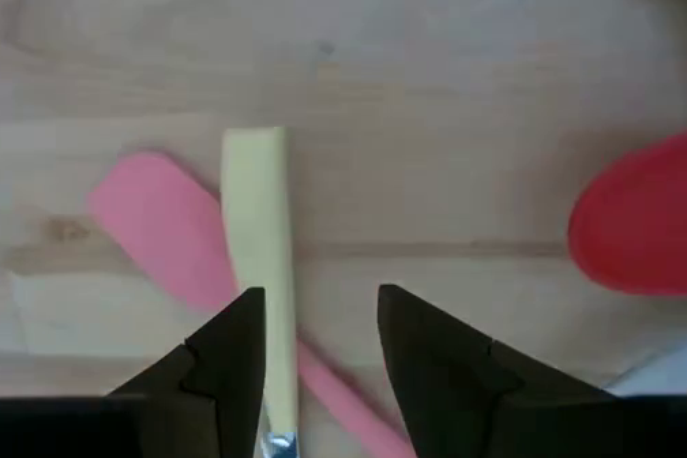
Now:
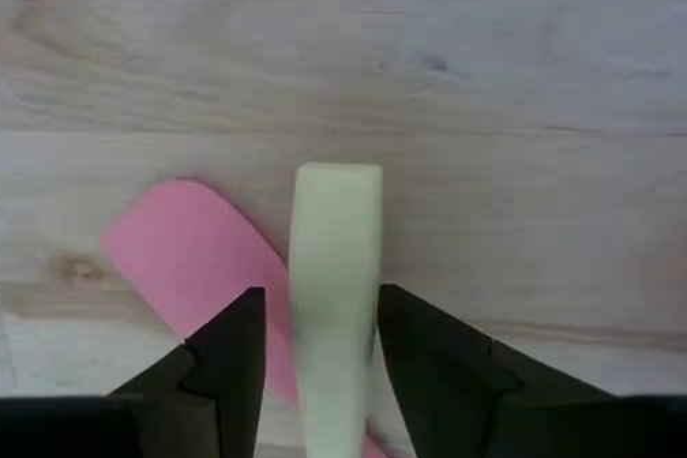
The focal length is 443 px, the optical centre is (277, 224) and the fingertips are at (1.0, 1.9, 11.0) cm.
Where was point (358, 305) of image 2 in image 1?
[279, 235]
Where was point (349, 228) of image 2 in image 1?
[262, 179]
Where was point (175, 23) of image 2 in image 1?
[126, 26]
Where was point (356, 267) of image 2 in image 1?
[274, 206]
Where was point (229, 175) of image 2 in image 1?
[179, 146]
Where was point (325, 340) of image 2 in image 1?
[257, 264]
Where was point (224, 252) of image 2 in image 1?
[180, 208]
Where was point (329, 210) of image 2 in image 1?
[250, 164]
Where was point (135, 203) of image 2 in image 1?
[109, 173]
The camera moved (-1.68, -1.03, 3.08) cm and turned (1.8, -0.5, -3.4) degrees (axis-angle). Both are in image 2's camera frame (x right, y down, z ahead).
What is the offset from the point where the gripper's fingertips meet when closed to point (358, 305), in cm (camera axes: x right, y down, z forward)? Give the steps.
In image 1: (279, 235)
Lens distortion: small
Without the rotation = (279, 235) rotated by (-1.8, 0.5, 3.4) degrees = (282, 249)
Disparity in x = 282 - 358 = -76 px
Pixels from centre = 282 - 277 = 5 px
Depth = (focal length × move right - pixels from centre × move ahead) / disparity = (443 × (-1.68) - 5 × 3.08) / (-76) = (-744.24 - 15.4) / (-76) = -759.64 / (-76) = 10.0 cm
Right of the camera = (x - centre x) × depth / focal length = (358 - 277) × 10.0 / 443 = 1.8 cm
Down from the camera = (y - centre y) × depth / focal length = (305 - 224) × 10.0 / 443 = 1.8 cm
Offset = (right, down, depth) - fingertips = (1.8, 1.8, 10.0) - (1.0, 1.9, 11.0) = (0.8, -0.1, -1.0) cm
Between the fingers? yes
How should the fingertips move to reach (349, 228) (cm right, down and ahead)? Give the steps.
In image 1: (262, 179)
Lens distortion: small
Without the rotation = (262, 179) rotated by (-1.8, 0.5, 3.4) degrees = (268, 192)
Disparity in x = 268 - 349 = -81 px
Pixels from centre = 268 - 277 = -9 px
Depth = (focal length × move right - pixels from centre × move ahead) / disparity = (443 × (-1.68) - (-9) × 3.08) / (-81) = (-744.24 - (-27.72)) / (-81) = -716.52 / (-81) = 8.8 cm
Right of the camera = (x - centre x) × depth / focal length = (349 - 277) × 8.8 / 443 = 1.4 cm
Down from the camera = (y - centre y) × depth / focal length = (228 - 224) × 8.8 / 443 = 0.1 cm
Offset = (right, down, depth) - fingertips = (1.4, 0.1, 8.8) - (1.0, 1.9, 11.0) = (0.4, -1.8, -2.2) cm
Between the fingers? no
